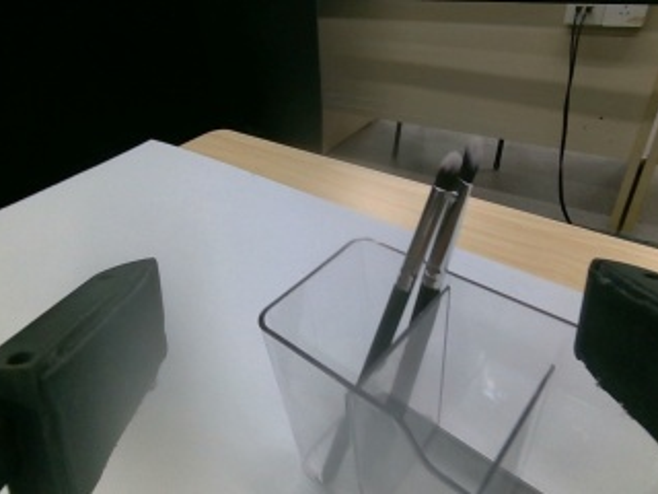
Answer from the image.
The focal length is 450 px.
1. How far from the camera would you say the spot at column 200, row 101 is, in inches?
38.1
2. Find out if the holder at column 327, row 348 is farther than 3 inches from the camera
yes
3. What depth would a depth sensor at the camera report for the brushes at column 430, row 237, in inches?
6.5
4. Depth estimate for the spot at column 406, row 289, please. (Unit: inches)
6.6
5. the depth at the spot at column 418, row 81, in inches?
57.3
